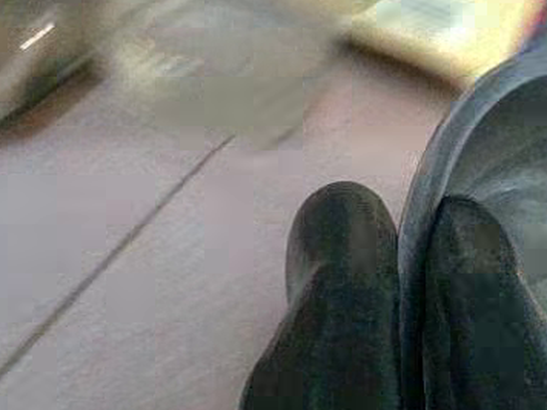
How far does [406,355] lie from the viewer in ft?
0.248

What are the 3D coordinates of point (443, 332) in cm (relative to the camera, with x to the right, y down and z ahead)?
(1.9, 1.4, 6.6)

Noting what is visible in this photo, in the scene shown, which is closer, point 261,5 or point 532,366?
point 532,366

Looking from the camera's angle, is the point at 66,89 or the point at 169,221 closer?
the point at 169,221

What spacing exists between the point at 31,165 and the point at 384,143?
0.127m

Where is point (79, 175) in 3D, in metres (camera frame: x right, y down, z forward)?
(-0.063, -0.010, 0.211)

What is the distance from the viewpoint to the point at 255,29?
0.722 feet

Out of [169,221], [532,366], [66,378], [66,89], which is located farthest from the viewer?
[66,89]

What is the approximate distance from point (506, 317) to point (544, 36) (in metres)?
0.204

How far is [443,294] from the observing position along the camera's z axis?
7.0 cm

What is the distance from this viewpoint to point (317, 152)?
23.4 centimetres

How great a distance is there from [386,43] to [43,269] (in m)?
0.169

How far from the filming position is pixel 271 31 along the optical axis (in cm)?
22.2

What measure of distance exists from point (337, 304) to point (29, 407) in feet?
0.377

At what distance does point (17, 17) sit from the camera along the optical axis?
19.1 centimetres

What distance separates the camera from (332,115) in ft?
0.822

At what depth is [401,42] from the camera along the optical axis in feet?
0.867

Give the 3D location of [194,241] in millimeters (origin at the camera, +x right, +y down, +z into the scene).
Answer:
(-24, 11, 194)

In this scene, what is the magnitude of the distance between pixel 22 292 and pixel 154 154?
67 millimetres

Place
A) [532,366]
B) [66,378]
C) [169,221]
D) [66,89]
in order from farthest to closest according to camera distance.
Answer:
[66,89]
[169,221]
[66,378]
[532,366]

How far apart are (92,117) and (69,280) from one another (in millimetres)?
74

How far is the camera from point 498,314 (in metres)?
0.064

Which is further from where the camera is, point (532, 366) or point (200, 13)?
point (200, 13)
